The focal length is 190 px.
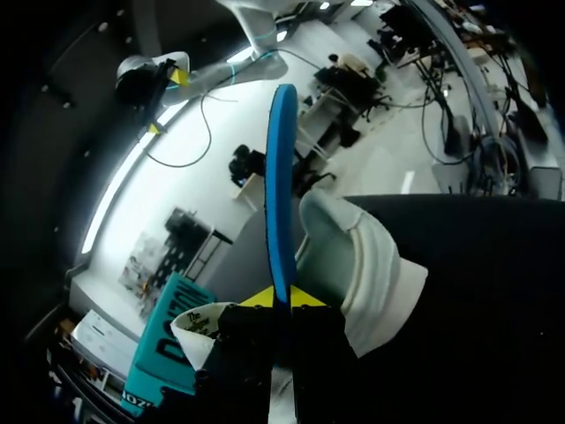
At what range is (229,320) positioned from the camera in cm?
7.2

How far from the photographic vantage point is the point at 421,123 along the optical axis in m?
1.36

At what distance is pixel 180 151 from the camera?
8.737 feet

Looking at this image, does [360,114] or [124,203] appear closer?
[124,203]

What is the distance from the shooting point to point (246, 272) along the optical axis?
46.1cm

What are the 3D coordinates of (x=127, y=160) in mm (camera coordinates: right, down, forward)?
(-2267, -824, 1913)

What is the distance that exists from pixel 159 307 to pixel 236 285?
8.38 inches

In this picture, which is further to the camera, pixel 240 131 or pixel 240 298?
pixel 240 131

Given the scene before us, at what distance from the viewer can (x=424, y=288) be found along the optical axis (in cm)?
11.8

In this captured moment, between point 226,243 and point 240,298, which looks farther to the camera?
point 226,243

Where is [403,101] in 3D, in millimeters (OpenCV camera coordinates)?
(1734, -1679, 1898)

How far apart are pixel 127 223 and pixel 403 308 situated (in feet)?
11.76

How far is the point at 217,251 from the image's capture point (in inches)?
115.80

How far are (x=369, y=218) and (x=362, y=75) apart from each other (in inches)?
151.80

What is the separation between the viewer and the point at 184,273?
7.705 ft

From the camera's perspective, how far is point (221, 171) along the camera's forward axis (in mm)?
2889

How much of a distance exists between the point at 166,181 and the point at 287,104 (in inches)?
126.62
